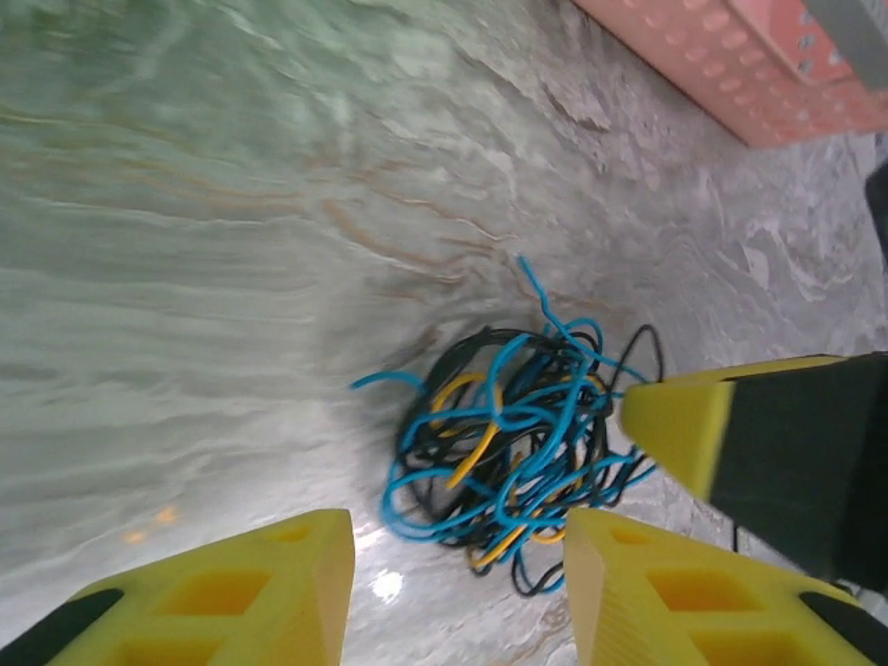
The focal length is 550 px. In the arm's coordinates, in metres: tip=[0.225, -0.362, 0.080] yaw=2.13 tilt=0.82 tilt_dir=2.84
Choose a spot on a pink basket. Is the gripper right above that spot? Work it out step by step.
Pink basket: at (754, 61)
Spot straight below the gripper: (302, 476)
Offset right in the image ≈ 0.170 m
Offset up in the image ≈ 0.153 m
Image right, in the arm's axes = (cos(yaw), sin(yaw)) = (cos(2.13), sin(2.13)) = (-0.531, 0.848)
Image up, in the arm's axes = (-sin(yaw), cos(yaw)) = (-0.848, -0.531)
Move = offset right · image right + offset up · image up = 0.170 · (-0.531, 0.848) + 0.153 · (-0.848, -0.531) = (-0.220, 0.063) m
New position = tip + move = (0.225, -0.362) + (-0.220, 0.063) = (0.005, -0.299) m
Distance to move = √((-0.220)² + 0.063²) = 0.229 m
Lined up (within 0.02 m)? 0.229 ≥ 0.02, so no
